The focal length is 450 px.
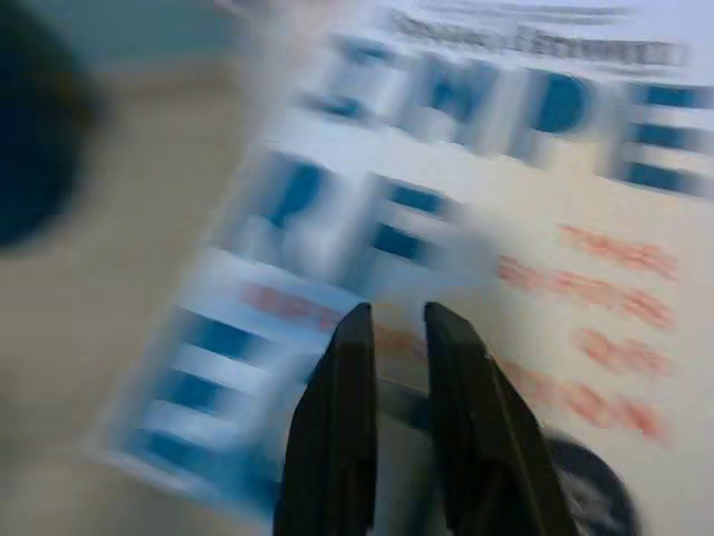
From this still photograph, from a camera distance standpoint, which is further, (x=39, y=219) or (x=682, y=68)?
(x=39, y=219)

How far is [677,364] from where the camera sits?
0.307ft

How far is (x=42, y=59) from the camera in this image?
0.717m

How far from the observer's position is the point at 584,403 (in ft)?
0.300

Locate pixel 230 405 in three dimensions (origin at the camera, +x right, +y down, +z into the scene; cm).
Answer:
(-2.8, 3.2, 9.8)

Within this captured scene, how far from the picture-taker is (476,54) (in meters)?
0.132

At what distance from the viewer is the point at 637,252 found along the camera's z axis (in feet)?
0.336

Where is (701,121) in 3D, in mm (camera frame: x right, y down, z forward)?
(86, -35, 112)

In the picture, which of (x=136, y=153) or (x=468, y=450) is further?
(x=136, y=153)

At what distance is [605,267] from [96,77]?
2.845 ft

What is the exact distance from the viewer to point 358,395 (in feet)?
0.243

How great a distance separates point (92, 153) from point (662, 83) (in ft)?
2.785

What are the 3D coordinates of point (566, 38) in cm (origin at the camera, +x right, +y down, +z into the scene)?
(6.0, -6.4, 12.7)

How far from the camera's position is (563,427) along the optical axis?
0.355 feet

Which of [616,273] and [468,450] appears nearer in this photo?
[468,450]

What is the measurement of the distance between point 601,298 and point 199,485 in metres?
0.098

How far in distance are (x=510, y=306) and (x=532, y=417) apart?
0.101ft

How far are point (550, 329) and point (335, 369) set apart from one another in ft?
0.193

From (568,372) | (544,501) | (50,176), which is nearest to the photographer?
(544,501)

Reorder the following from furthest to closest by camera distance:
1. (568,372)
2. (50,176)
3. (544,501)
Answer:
(50,176)
(568,372)
(544,501)

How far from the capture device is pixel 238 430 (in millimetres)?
97

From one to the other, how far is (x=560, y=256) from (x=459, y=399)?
4.6cm

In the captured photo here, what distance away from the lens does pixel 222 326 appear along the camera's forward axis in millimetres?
106
